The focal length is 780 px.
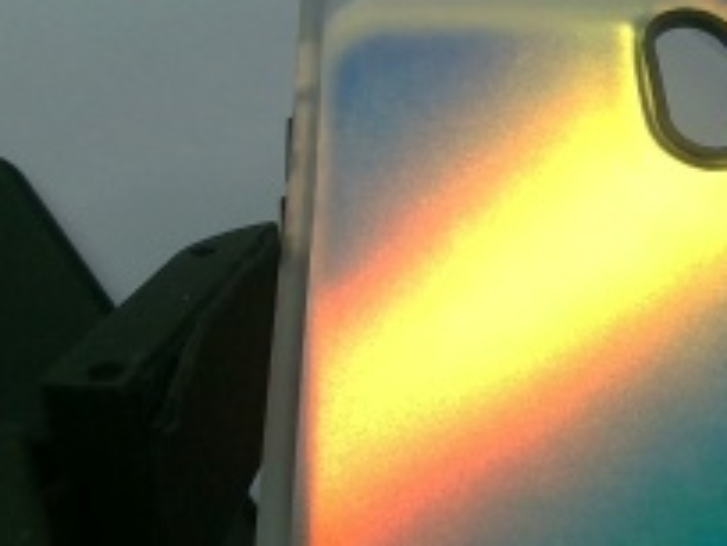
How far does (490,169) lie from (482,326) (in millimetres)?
21

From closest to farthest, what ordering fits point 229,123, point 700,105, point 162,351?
point 162,351 → point 700,105 → point 229,123

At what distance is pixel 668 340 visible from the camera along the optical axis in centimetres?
8.0

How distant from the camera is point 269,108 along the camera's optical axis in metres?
0.242

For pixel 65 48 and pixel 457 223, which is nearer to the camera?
pixel 457 223

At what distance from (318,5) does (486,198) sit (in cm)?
3.9

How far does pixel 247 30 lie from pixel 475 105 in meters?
0.181

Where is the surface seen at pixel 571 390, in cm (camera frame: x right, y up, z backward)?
(2.2, -1.2, -8.0)

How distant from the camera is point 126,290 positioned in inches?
8.03

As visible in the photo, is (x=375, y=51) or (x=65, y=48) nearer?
(x=375, y=51)

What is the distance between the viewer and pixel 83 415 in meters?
0.070

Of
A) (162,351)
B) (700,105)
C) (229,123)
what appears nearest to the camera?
(162,351)

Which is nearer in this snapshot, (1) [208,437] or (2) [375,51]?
(1) [208,437]

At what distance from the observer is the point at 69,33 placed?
0.854 feet

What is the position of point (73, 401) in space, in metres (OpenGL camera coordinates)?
(-0.024, -0.011, -0.070)

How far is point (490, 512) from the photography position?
7.5cm

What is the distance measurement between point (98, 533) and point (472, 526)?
34 millimetres

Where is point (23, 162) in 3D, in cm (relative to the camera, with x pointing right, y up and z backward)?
(-9.0, 3.0, -22.8)

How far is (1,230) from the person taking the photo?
7.91 inches

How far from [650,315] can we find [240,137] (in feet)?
0.566

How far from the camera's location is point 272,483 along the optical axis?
0.080 metres

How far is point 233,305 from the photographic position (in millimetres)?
84
